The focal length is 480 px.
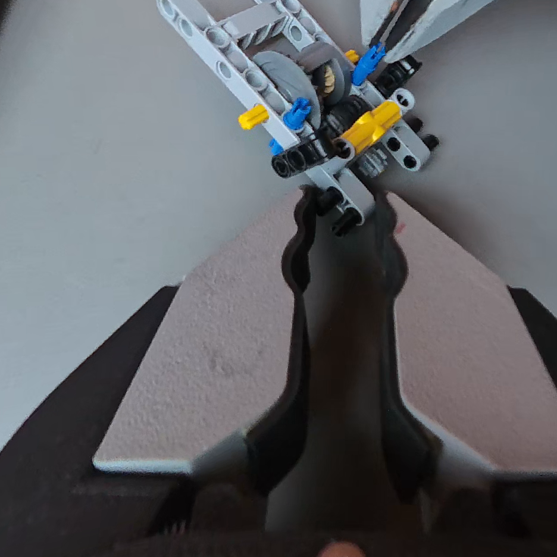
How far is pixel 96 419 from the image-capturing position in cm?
7.7

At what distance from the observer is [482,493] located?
0.195 ft

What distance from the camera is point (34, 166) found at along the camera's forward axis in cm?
14.6

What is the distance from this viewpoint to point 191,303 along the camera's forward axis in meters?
0.095

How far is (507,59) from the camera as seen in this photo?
0.563ft

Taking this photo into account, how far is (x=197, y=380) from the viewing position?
0.263ft

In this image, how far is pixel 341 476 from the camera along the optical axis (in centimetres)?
14.1
